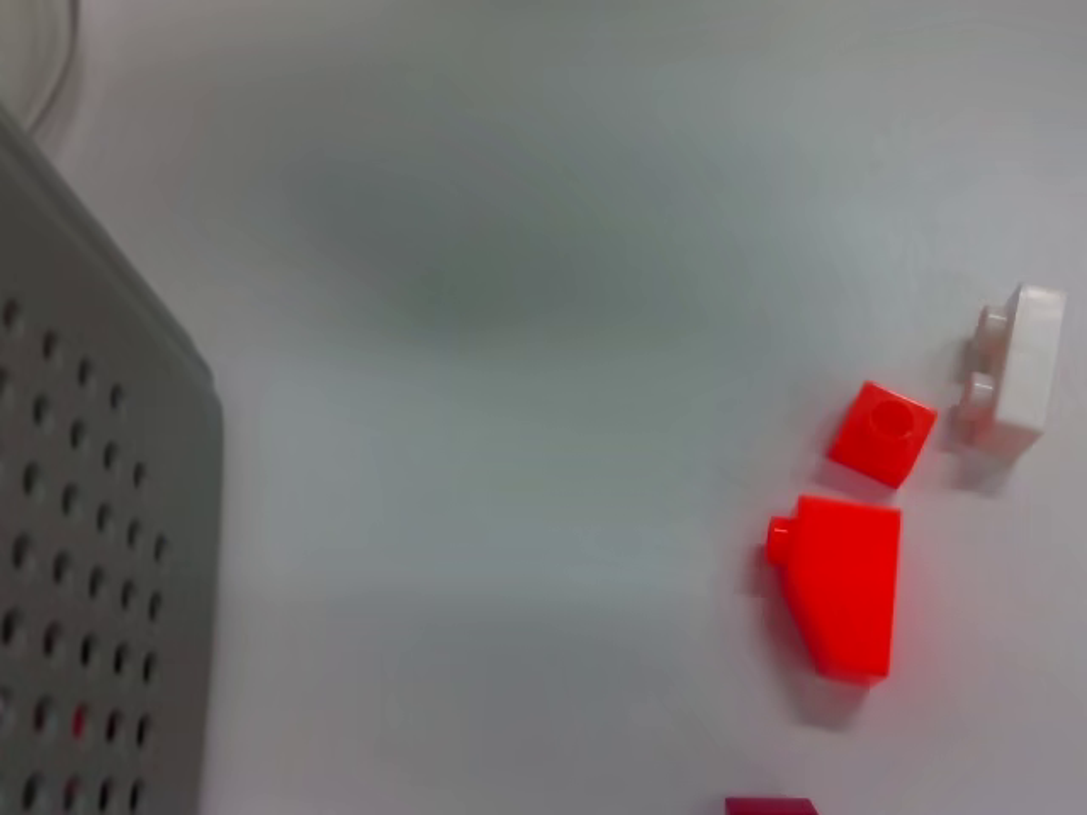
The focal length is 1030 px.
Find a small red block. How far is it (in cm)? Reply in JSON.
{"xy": [884, 433], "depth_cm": 20.6}
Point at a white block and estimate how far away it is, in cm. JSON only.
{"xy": [1019, 376], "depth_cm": 20.2}
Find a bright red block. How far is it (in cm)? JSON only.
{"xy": [844, 586], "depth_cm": 19.3}
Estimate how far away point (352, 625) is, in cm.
21.2
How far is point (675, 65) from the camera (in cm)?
24.8
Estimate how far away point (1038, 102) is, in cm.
23.6
